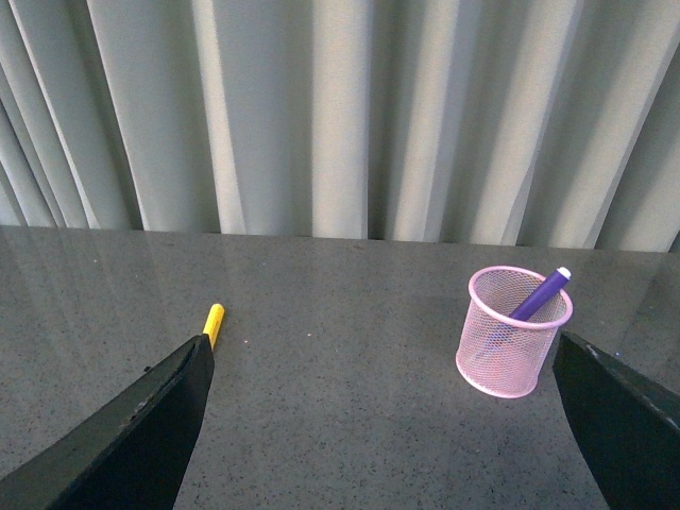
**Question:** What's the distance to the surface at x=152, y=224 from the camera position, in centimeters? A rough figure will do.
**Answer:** 67

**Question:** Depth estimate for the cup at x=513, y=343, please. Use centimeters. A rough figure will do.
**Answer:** 37

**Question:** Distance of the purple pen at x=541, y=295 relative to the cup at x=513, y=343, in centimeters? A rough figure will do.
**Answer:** 6

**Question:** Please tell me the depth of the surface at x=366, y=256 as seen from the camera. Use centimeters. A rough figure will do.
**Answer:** 63

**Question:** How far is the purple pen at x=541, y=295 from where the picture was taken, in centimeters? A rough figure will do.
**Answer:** 39

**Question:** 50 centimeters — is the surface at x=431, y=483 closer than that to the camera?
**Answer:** Yes

